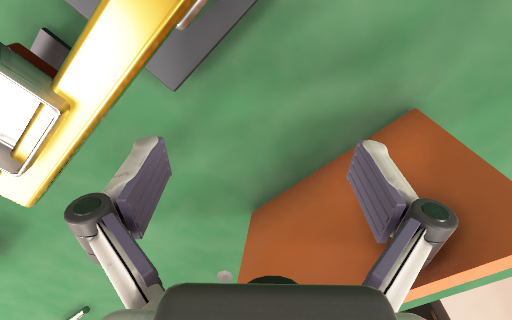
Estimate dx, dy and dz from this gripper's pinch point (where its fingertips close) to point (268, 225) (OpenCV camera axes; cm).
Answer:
(0.8, 5.5, 7.2)

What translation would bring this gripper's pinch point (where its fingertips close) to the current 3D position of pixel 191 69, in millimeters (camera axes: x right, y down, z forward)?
(-39, -49, 9)

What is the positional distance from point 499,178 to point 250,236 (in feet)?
0.533

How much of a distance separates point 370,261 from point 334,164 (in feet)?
0.311

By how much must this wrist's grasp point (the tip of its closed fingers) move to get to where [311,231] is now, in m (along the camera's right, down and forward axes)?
(0.033, 0.048, 0.029)

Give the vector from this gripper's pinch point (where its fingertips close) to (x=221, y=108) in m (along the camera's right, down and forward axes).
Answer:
(-0.027, -0.036, 0.051)

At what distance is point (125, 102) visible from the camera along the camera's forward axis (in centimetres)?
18.5

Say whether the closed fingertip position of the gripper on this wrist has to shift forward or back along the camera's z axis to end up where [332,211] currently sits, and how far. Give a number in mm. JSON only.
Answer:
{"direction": "forward", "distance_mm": 28}

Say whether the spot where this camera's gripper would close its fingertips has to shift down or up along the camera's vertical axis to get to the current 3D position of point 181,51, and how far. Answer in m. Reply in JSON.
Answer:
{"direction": "up", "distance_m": 0.057}

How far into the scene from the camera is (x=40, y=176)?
0.234ft

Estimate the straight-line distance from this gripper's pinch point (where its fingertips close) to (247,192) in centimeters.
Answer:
10.6

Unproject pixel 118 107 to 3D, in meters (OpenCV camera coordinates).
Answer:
(-0.100, -0.038, 0.187)

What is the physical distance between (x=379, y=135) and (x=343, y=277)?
0.109 meters

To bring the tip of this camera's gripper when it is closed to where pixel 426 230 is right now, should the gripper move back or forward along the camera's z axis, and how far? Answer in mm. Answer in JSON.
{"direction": "back", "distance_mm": 48}

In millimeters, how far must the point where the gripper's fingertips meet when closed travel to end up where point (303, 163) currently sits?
89

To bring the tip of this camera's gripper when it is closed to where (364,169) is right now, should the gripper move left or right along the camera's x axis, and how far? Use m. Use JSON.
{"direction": "right", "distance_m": 0.049}

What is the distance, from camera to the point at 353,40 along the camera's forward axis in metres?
0.159

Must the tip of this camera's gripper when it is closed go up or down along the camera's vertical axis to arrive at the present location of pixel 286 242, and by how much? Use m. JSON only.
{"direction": "down", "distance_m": 0.058}

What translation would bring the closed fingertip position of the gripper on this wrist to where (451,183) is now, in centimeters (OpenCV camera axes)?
(8.8, 1.3, -1.8)

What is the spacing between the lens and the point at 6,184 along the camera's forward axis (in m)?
0.073
